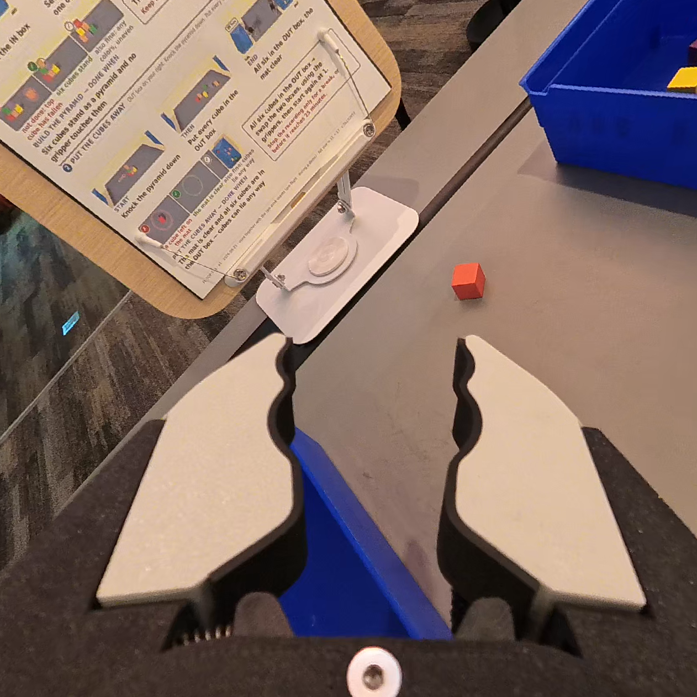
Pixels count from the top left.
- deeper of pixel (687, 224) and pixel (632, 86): Pixel (632, 86)
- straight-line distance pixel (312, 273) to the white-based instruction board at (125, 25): 12 inches
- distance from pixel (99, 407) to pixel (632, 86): 98 inches
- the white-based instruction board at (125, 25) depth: 15 inches
